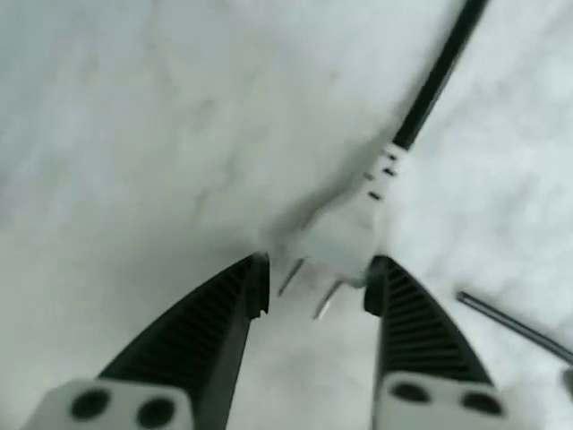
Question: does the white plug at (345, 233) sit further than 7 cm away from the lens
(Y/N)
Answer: Y.

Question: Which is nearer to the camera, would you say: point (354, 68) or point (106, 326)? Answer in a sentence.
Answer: Of point (354, 68) and point (106, 326), nearest the camera position is point (354, 68).

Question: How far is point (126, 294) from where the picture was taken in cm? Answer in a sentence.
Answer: The camera is separated from point (126, 294) by 13.9 cm.

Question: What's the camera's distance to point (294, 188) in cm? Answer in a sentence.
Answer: Point (294, 188) appears at a camera distance of 12.5 cm.

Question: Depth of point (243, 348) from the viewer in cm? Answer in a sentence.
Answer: From the lens, point (243, 348) is about 11.7 cm away.

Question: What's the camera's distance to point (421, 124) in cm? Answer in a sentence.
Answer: As far as I can tell, point (421, 124) is 11.5 cm from the camera.

